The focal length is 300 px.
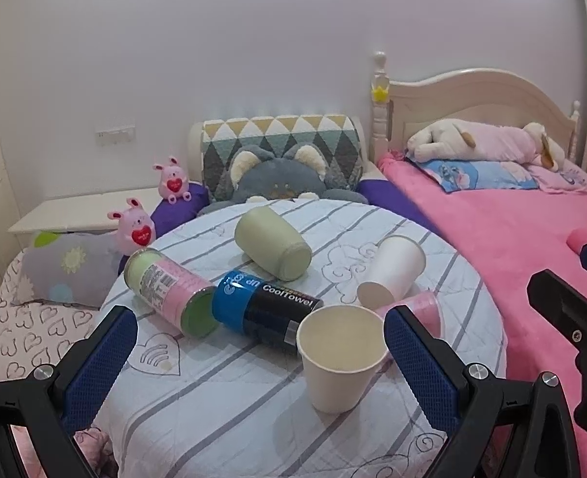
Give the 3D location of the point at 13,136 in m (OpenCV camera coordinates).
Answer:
(-1.656, -0.593, 1.114)

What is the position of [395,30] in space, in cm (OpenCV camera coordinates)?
(50.3, -93.7, 107.6)

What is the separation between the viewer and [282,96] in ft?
4.003

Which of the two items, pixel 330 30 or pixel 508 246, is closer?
pixel 508 246

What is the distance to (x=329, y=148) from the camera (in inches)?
45.93

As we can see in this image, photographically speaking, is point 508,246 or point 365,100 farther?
point 365,100

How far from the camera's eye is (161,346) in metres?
0.299

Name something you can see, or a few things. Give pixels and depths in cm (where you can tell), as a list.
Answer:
- pink cup [416, 308]
- green cup [273, 242]: 39.7 cm
- round table [245, 426]: 22.6 cm
- pink-green canister [167, 291]: 30.1 cm
- blue-black canister [265, 313]: 28.9 cm
- cushion [278, 150]: 114.4 cm

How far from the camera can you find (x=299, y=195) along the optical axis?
1.051 m

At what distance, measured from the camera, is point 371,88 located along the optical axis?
1.220 metres

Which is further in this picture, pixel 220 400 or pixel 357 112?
pixel 357 112

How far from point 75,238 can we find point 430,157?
1516 millimetres

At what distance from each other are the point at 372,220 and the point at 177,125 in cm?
108.6

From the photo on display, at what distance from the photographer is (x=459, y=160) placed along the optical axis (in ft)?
3.690

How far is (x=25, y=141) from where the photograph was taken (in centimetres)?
114.6

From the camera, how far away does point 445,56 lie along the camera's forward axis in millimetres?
1142

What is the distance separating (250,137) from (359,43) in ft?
2.179

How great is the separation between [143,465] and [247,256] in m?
0.332
